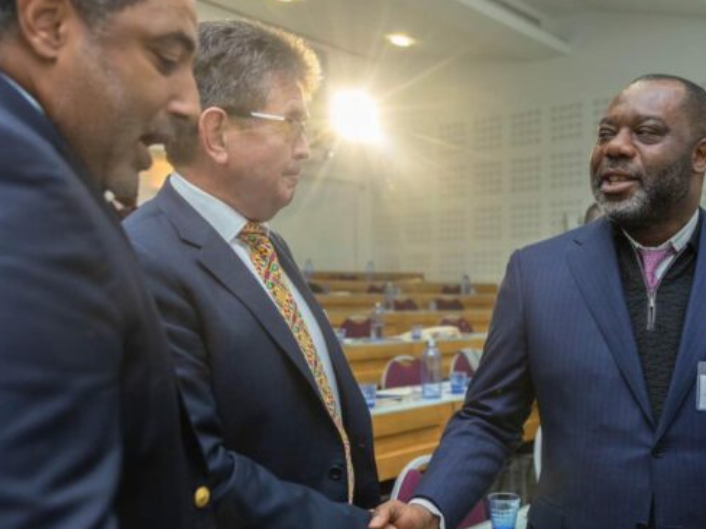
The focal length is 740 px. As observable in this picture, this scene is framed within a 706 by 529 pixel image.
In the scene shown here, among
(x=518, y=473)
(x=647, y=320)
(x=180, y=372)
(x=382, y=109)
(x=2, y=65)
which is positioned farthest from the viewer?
(x=382, y=109)

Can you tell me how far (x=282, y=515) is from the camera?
4.10 feet

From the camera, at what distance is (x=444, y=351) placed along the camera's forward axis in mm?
6088

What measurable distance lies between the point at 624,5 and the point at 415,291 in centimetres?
494

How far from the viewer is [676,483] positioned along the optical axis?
4.36 ft

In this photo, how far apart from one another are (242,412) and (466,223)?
11439 millimetres

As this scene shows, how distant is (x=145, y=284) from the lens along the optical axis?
2.91ft

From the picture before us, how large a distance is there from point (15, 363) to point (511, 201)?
1161 cm

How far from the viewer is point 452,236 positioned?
41.9 ft

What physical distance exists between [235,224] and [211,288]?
18 cm

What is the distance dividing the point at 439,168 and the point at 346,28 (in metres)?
3.11

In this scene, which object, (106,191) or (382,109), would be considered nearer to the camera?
(106,191)

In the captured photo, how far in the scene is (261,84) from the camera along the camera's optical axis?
1.53 meters

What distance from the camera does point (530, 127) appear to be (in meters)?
11.6

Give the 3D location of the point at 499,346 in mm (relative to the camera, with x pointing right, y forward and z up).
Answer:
(330, 1629, -183)

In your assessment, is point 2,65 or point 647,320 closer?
point 2,65

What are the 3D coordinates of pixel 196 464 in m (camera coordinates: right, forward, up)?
(-0.20, 1.01, -0.27)

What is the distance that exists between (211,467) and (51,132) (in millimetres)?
586

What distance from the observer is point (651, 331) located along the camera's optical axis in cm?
148

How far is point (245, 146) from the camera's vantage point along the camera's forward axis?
1.52 meters

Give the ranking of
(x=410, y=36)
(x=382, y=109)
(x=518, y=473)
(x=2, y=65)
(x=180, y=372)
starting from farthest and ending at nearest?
1. (x=382, y=109)
2. (x=410, y=36)
3. (x=518, y=473)
4. (x=180, y=372)
5. (x=2, y=65)

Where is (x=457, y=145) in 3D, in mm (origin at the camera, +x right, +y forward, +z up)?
(1809, 12658, 2036)

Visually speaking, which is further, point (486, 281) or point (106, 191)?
point (486, 281)
